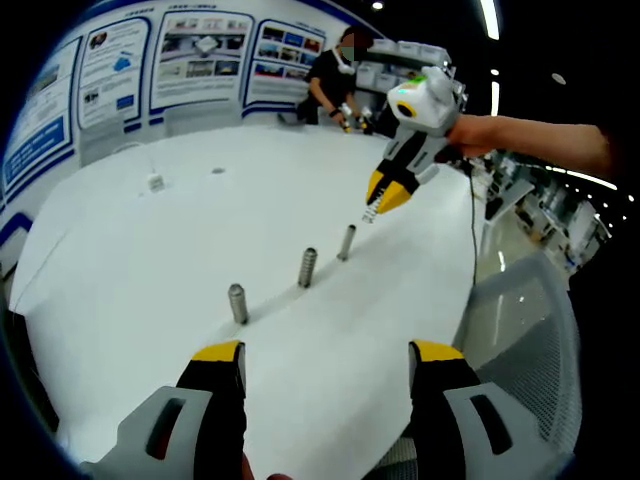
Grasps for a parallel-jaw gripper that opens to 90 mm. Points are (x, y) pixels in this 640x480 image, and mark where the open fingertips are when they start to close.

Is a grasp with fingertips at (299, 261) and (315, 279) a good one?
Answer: Yes

